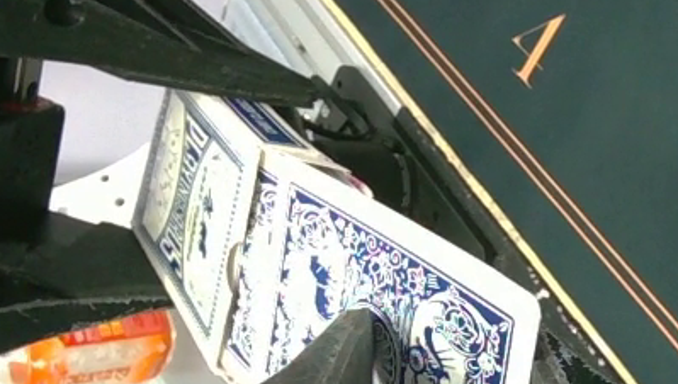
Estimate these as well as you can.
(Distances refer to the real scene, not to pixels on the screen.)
The vector from point 505,213 to point 330,379 has a length of 344 mm.
Relative to the camera, point 583,131 sits at a depth of 380 mm.
The vector from point 435,264 to point 247,39 has a length of 578 mm.
The scene depth at point 505,213 is 431 mm.
Between point 517,238 and point 330,379, the lens is nearest to point 330,379.
The distance from the camera to point 435,264 comes out to 132 mm.
